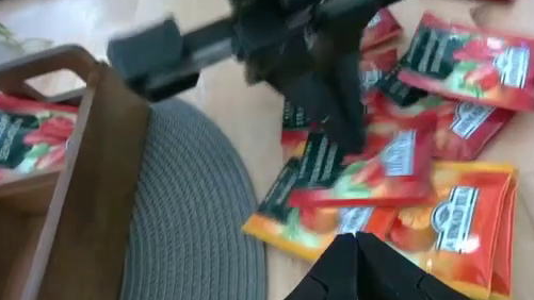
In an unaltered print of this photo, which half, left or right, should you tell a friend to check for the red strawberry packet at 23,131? left
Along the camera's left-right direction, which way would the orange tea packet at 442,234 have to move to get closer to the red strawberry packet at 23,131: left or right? left
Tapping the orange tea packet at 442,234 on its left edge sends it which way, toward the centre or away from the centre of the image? away from the centre
